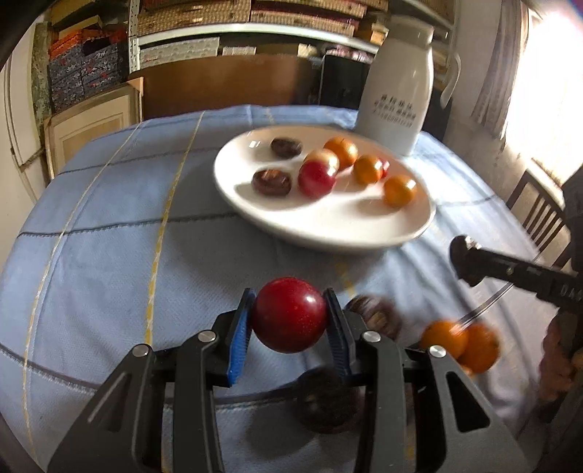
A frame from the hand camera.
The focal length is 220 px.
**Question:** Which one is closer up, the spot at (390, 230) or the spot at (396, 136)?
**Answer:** The spot at (390, 230).

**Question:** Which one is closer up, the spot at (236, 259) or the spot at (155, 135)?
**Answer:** The spot at (236, 259).

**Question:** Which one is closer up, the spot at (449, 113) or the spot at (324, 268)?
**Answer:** The spot at (324, 268).

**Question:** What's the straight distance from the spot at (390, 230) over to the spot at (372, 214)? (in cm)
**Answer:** 2.9 cm.

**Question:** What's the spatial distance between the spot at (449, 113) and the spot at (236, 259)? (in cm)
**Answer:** 167.0 cm.

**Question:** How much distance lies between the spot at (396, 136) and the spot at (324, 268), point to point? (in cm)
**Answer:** 33.5 cm.

